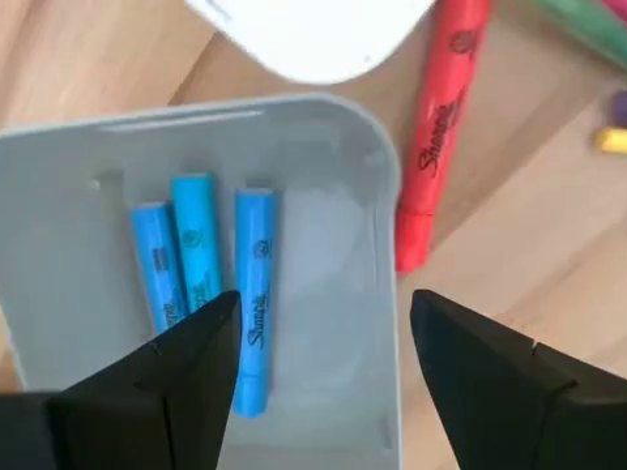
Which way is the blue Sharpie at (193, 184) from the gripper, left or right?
Left.
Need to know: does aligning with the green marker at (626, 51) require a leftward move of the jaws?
No.
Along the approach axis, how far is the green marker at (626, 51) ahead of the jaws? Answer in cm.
7 cm.
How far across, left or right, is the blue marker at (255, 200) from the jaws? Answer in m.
Left 0.03 m.
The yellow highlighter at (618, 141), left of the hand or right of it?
Right.
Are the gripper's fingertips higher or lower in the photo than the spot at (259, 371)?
Higher.
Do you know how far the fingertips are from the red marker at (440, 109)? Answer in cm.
10 cm.
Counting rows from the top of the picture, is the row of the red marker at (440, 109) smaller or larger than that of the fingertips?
Smaller.
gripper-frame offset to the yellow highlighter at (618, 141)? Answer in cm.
Right 12 cm / up 4 cm / forward 7 cm.
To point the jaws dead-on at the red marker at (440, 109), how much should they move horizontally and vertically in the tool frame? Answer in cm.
Right 5 cm / up 5 cm.
